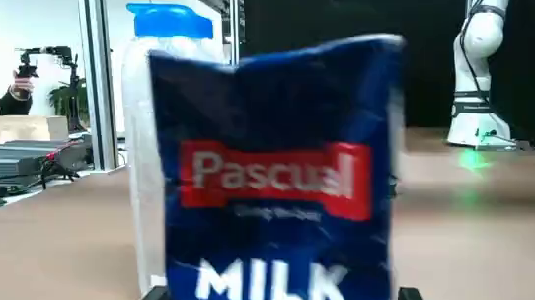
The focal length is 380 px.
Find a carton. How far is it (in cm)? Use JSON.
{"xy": [283, 222], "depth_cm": 11.5}
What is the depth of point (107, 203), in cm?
63.3
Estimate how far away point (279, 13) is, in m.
1.738
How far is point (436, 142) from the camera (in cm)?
136.2
